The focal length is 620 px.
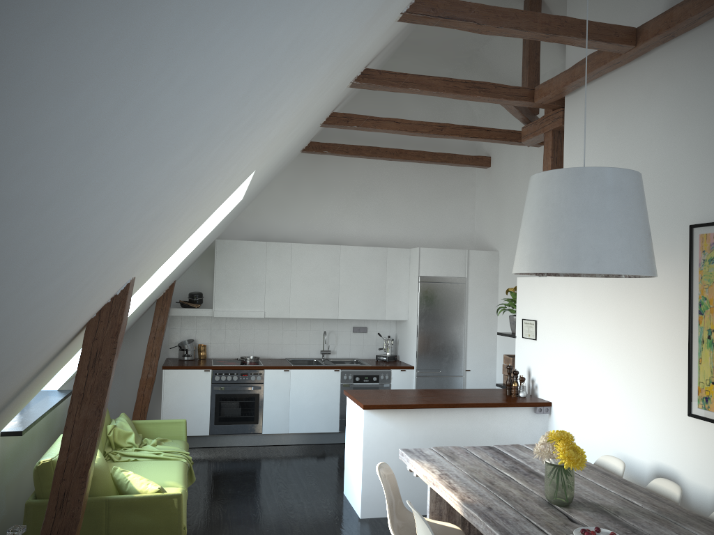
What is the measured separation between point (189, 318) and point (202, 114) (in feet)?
21.4

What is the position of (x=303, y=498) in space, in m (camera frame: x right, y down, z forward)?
(-0.46, 2.01, 5.38)

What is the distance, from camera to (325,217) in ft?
26.4

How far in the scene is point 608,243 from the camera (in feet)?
9.33

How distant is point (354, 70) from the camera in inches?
167

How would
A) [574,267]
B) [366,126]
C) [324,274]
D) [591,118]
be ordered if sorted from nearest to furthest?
[574,267] < [591,118] < [366,126] < [324,274]

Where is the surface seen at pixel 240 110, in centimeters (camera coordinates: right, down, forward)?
(-33, -44, 173)

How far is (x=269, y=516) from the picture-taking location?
4939 mm

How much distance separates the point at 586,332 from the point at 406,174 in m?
4.02

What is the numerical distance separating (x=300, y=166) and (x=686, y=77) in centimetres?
491

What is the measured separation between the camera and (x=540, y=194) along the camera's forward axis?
305 centimetres

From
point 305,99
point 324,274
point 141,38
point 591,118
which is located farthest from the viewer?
point 324,274

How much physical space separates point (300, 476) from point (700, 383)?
146 inches

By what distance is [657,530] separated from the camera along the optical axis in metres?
2.83

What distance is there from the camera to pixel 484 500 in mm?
3162

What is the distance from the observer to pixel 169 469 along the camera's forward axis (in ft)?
15.1

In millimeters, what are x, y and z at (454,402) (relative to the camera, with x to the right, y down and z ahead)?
(809, 1128, 5144)

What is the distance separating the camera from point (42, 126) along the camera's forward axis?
2.35 ft

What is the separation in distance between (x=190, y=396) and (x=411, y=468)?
3716 mm

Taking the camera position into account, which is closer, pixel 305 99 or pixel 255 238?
pixel 305 99

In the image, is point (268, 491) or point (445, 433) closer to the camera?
point (445, 433)

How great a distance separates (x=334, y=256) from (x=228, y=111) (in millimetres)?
5975

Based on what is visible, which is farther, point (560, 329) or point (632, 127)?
point (560, 329)
